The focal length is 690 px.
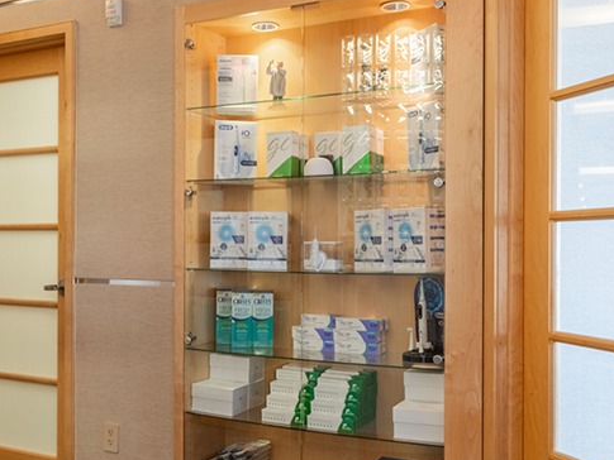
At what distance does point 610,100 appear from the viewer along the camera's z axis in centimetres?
210

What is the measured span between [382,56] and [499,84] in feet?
1.53

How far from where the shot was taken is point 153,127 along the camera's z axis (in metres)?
2.90

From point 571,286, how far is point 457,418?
57 centimetres

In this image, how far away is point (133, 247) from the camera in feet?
9.67

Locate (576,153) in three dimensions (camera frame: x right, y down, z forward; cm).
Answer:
(82, -23, 220)

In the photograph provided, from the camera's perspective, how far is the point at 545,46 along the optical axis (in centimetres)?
229

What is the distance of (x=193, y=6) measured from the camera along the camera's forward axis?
9.22 feet

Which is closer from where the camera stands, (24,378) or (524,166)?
(524,166)

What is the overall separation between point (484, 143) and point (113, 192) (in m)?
1.58

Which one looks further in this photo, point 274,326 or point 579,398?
point 274,326

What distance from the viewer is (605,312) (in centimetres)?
209

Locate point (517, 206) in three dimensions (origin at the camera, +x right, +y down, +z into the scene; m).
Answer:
(0.68, -0.08, 2.34)

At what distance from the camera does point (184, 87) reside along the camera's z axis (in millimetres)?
2820

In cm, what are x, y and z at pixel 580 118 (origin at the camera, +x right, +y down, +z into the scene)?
(83, -34, 219)

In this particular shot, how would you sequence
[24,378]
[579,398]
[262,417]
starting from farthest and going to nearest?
[24,378] > [262,417] > [579,398]

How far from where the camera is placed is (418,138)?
249cm

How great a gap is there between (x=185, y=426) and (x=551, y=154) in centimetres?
172

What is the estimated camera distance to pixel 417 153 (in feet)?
8.16

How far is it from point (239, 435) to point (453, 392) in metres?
0.92

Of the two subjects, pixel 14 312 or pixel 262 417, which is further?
pixel 14 312

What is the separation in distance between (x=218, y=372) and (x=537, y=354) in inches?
48.1

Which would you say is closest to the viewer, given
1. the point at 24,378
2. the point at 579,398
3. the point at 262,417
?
the point at 579,398
